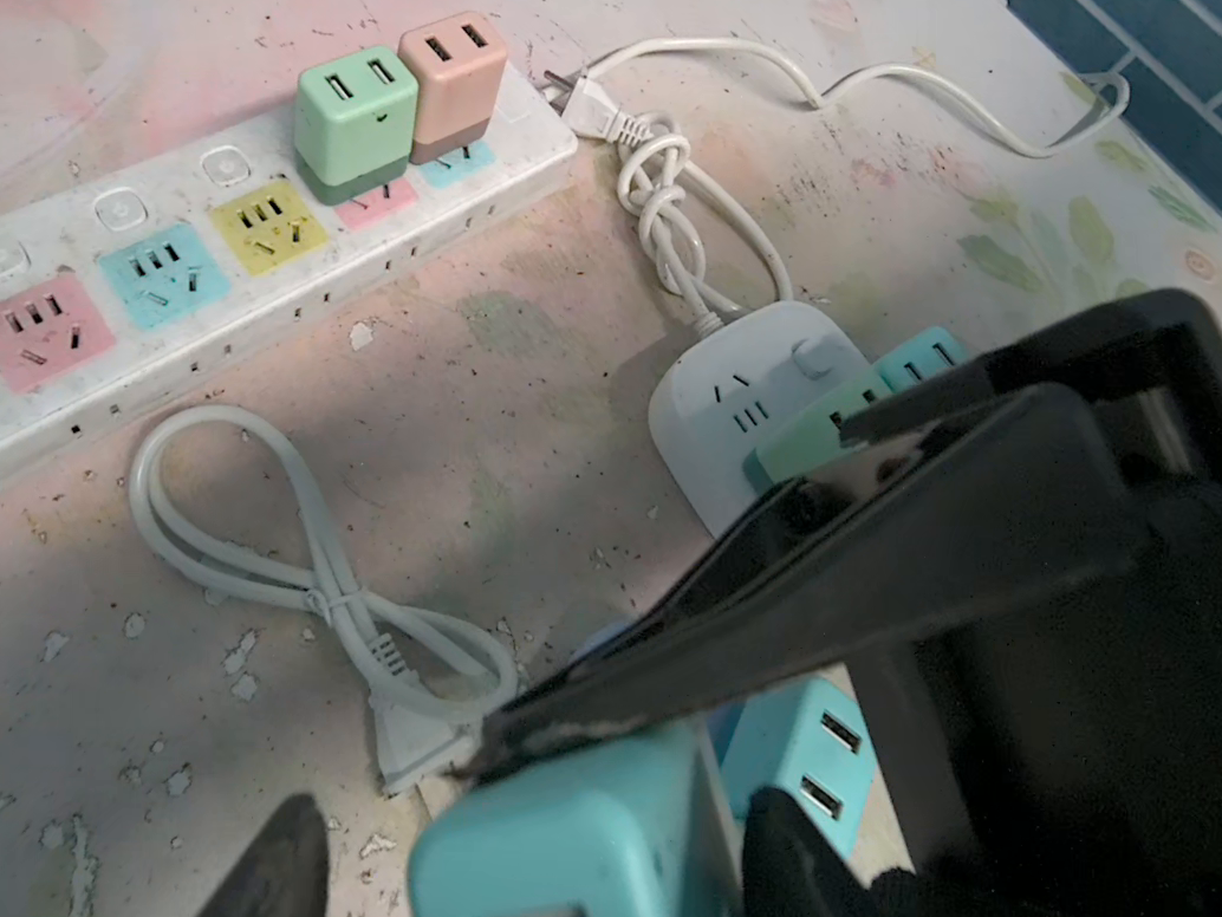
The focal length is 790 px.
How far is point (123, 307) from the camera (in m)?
0.276
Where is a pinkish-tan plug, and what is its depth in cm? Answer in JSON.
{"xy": [454, 78], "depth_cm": 30.5}
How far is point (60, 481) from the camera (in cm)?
27.4
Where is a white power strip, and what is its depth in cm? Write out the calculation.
Pixel: (160, 292)
Endpoints: (120, 171), (202, 381)
Apparent size = √((202 − 120)² + (381 − 171)²) = 225 px
True size ≈ 8.1 cm
Distance = focal length × true size ÷ apparent size = 790 × 8.1 ÷ 225 = 28.4 cm
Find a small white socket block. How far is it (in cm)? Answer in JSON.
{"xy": [747, 402], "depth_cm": 32.6}
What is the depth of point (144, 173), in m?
0.302
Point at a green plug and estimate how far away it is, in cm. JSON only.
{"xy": [356, 115], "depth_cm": 28.6}
